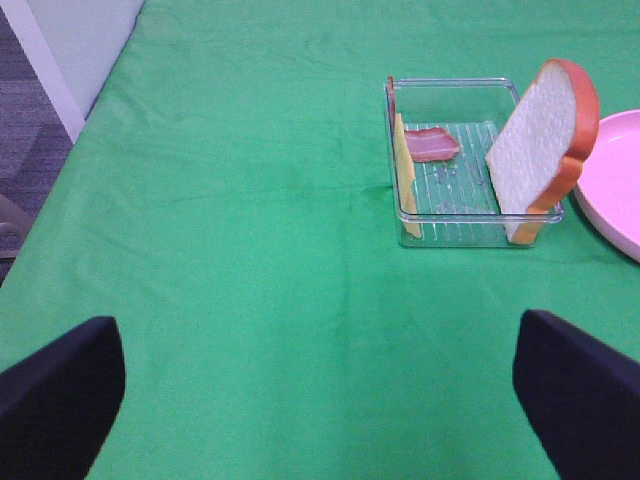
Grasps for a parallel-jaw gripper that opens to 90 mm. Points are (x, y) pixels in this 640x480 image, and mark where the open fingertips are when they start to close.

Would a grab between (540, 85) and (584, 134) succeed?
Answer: No

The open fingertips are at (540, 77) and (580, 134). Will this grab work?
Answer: No

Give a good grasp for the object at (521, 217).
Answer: [[511, 94], [609, 115]]

